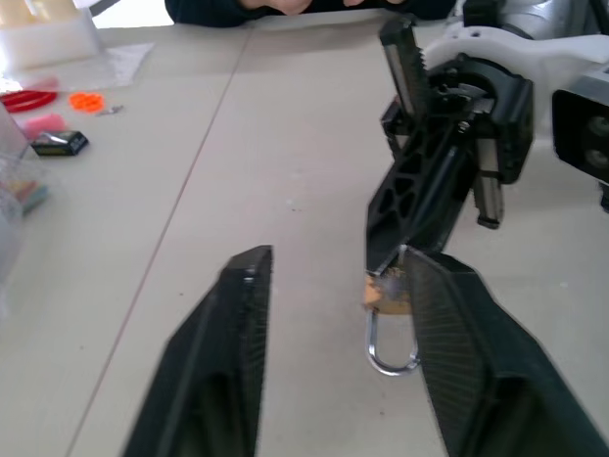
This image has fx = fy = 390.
Point (215, 135) is at a depth of 16 in.
Of point (156, 83) and point (459, 47), the one farther from the camera is point (156, 83).
Point (454, 207) appears at a camera distance of 6 in.
Along the camera's viewing axis, point (433, 366) is 3 in out.
The real-world distance between point (459, 47) and point (215, 135) is approximately 12 in.
